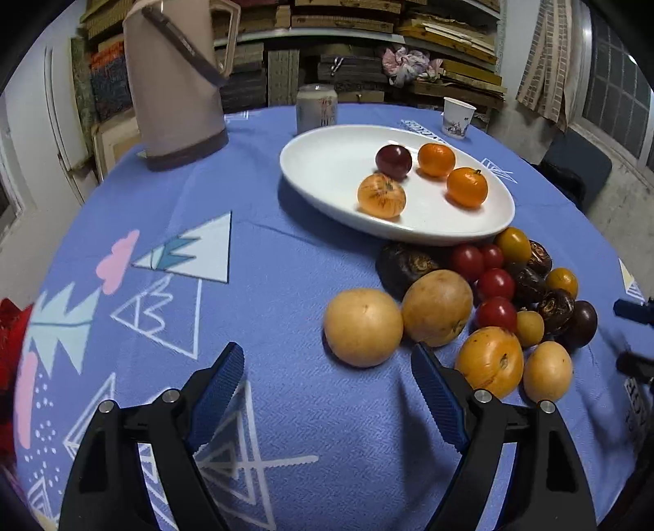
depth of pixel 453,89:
100.1 cm
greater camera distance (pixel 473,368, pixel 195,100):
pixel 195,100
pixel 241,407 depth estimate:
11.9 cm
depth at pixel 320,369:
13.7 cm
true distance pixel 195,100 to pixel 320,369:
38.9 cm
